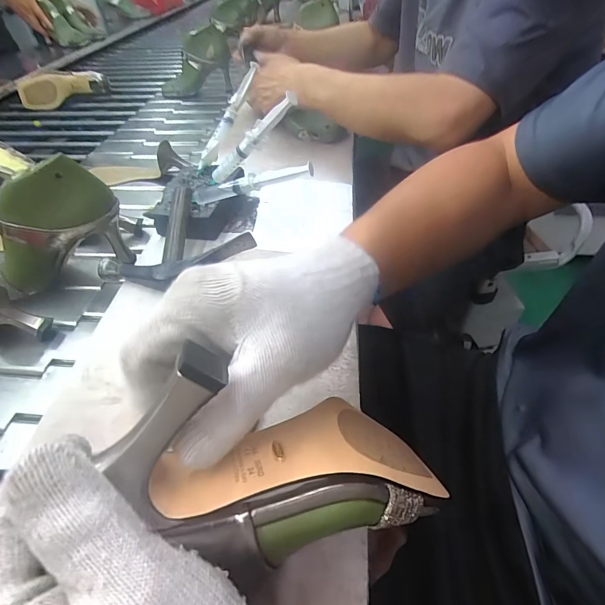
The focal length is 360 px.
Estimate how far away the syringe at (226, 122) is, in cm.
50.3
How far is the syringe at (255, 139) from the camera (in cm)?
41.6
